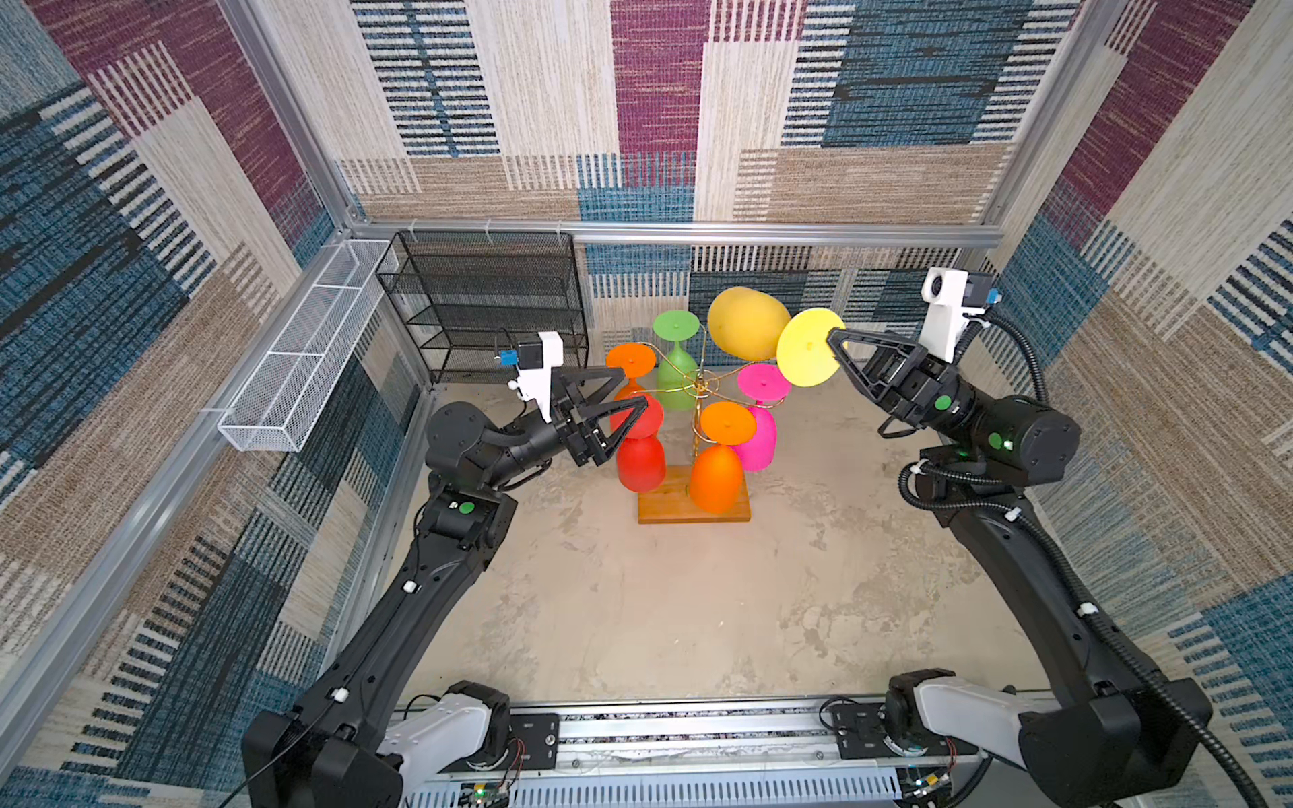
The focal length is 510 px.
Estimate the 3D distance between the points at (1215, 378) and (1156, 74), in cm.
40.7
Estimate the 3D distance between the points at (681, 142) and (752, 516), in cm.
67.7
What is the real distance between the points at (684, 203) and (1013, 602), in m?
0.798
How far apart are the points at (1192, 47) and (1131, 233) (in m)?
0.213
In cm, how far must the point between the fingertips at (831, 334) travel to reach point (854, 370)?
4.2
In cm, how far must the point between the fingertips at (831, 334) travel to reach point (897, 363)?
7.0
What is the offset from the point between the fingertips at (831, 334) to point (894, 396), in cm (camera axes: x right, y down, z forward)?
5.6, 6.1, -1.0
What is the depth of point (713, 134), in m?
0.852
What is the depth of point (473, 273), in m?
1.051
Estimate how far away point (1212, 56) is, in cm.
59.7
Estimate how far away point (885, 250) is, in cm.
104.1
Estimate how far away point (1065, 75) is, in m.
0.777
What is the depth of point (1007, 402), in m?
0.469
